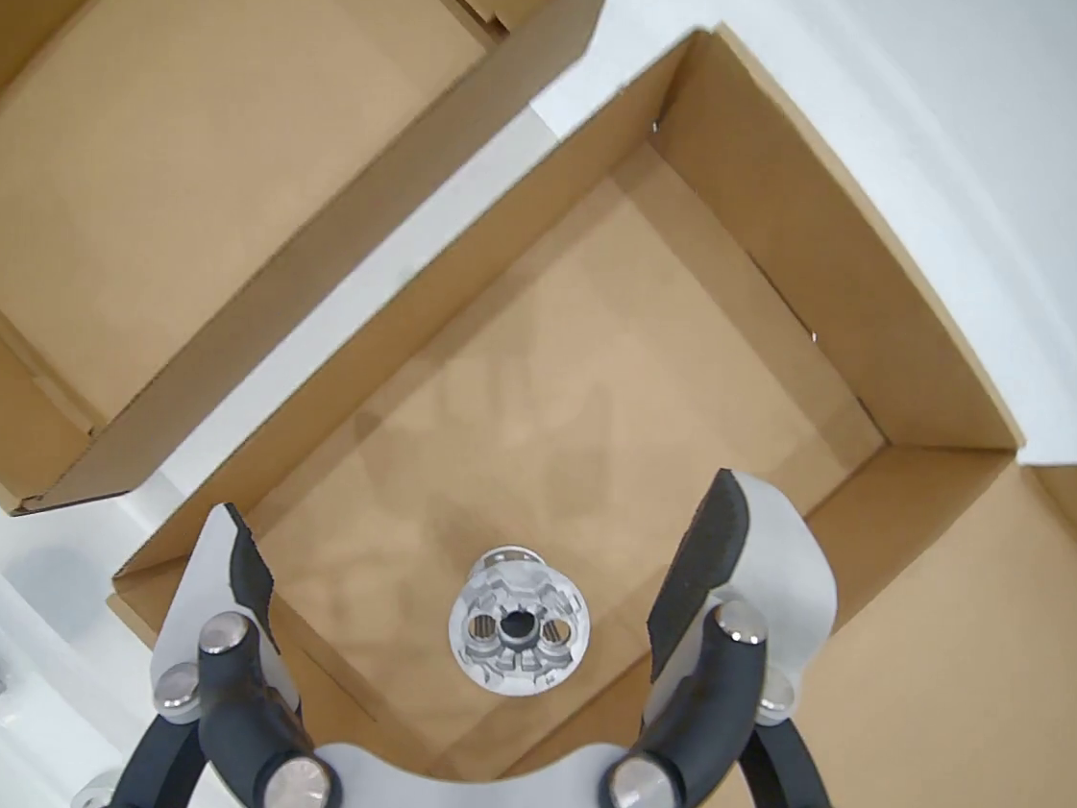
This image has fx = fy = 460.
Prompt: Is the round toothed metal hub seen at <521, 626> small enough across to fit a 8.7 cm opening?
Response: yes

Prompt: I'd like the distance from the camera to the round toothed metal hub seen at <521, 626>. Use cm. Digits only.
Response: 18.7

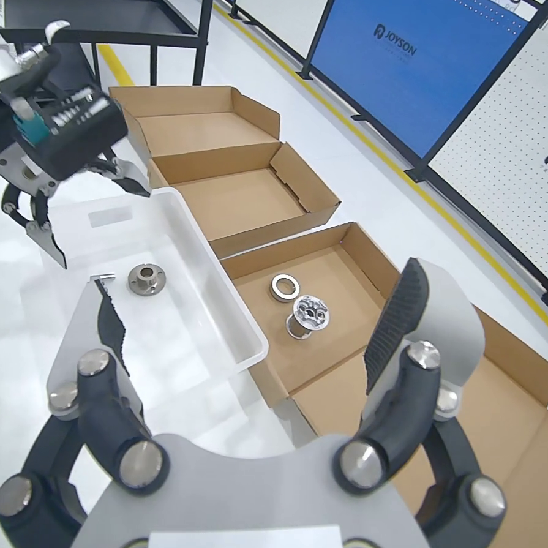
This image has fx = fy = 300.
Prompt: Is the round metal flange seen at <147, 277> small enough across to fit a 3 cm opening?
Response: no

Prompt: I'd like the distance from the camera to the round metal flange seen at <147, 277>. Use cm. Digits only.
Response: 42.7

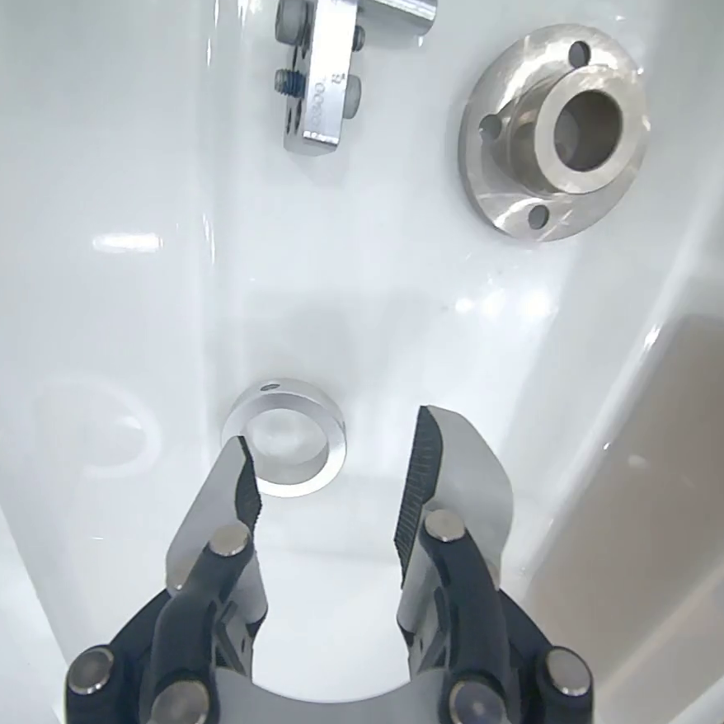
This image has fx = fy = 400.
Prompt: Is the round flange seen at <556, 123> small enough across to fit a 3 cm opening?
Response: no

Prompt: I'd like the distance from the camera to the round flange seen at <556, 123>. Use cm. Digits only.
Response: 11.1

